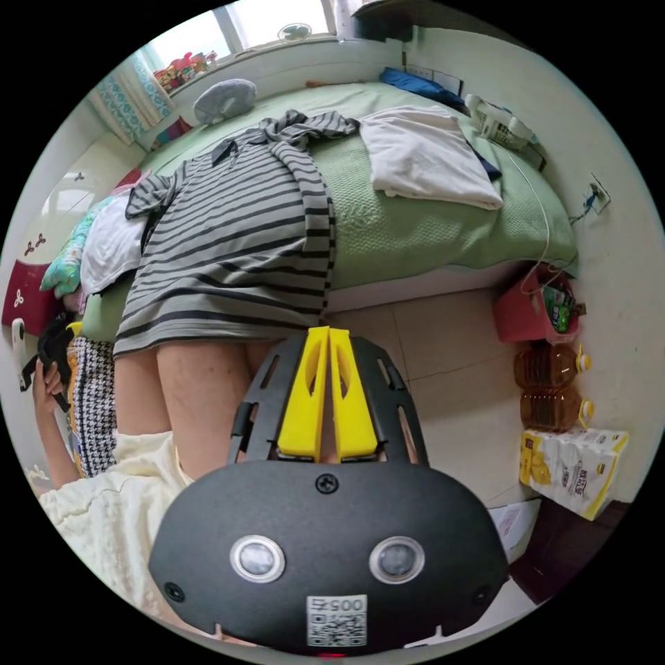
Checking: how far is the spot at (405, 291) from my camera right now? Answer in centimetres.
68.5
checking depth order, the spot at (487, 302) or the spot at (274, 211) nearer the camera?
spot at (274, 211)
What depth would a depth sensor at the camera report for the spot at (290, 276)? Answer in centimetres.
33.7
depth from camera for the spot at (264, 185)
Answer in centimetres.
33.7
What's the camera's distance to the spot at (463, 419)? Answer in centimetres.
67.7
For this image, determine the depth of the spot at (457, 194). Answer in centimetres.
26.8
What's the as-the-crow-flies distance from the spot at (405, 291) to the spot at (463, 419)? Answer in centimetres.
59.9
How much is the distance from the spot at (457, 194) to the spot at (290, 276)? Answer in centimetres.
36.2
